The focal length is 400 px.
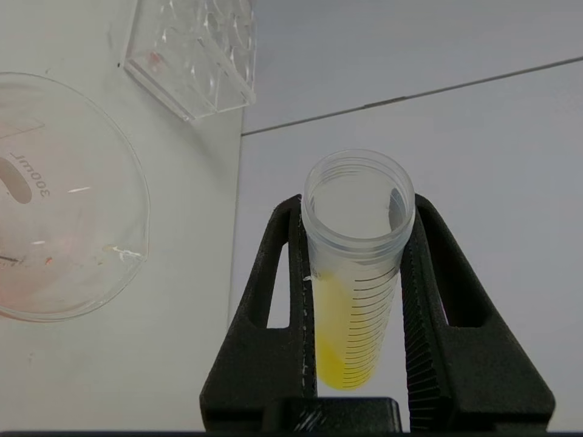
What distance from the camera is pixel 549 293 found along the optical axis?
0.973ft

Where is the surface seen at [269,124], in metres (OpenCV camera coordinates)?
(-0.025, -0.110, 0.471)

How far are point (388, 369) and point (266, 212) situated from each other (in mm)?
201

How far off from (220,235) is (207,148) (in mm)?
90

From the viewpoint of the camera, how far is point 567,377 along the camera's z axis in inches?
10.79

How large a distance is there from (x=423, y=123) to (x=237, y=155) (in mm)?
213

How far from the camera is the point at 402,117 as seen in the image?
1.319ft

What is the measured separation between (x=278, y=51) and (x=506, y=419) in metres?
0.509

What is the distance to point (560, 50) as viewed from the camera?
35.0 cm

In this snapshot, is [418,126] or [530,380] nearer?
[530,380]

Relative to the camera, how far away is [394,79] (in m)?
0.419

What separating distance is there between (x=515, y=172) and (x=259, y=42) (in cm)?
36.1

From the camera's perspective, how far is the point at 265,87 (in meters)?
0.494

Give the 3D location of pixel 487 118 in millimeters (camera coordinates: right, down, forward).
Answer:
(187, -96, 364)

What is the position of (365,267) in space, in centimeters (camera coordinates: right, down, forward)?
(2.1, 1.4, 11.0)

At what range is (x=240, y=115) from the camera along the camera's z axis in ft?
1.611

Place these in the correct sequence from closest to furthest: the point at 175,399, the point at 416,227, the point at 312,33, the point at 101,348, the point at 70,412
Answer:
the point at 416,227, the point at 70,412, the point at 101,348, the point at 175,399, the point at 312,33

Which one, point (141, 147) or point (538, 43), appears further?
point (538, 43)

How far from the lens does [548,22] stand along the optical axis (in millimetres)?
362

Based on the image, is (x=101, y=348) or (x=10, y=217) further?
(x=101, y=348)

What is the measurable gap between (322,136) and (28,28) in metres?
0.267

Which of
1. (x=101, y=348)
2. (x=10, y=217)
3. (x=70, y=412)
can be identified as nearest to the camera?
(x=10, y=217)

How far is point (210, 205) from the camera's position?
40.6 centimetres
